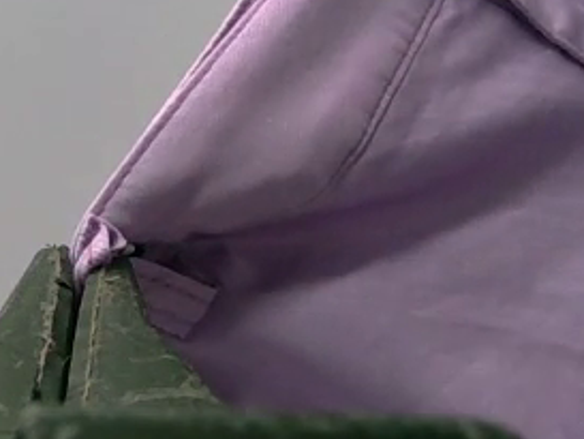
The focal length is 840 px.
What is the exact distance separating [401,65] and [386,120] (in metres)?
0.017

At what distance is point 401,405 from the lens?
0.192 metres

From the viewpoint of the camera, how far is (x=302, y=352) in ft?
0.625

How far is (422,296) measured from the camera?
0.206 meters

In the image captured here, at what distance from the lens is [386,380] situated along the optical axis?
7.65 inches

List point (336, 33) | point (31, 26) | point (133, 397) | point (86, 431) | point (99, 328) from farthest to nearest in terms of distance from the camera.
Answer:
1. point (31, 26)
2. point (336, 33)
3. point (99, 328)
4. point (133, 397)
5. point (86, 431)

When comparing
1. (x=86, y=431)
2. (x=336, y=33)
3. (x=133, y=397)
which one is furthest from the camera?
(x=336, y=33)

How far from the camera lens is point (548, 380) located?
8.10 inches

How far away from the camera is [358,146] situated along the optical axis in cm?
19.1

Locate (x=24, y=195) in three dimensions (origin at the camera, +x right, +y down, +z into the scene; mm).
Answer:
(-239, -21, 727)

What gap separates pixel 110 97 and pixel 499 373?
629mm

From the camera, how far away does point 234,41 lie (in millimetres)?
172

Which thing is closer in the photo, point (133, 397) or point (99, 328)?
point (133, 397)

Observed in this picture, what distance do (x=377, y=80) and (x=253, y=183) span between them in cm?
4.6

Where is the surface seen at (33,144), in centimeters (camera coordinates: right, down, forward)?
(-23.2, -6.7, 73.1)

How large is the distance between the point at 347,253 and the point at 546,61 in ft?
0.259

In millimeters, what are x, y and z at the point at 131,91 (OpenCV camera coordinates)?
(-153, -123, 789)

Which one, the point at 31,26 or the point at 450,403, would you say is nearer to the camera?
the point at 450,403

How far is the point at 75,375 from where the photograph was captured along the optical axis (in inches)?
3.55

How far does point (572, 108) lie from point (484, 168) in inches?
1.29

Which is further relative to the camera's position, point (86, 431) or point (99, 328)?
point (99, 328)

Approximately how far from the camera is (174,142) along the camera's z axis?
15.6 cm
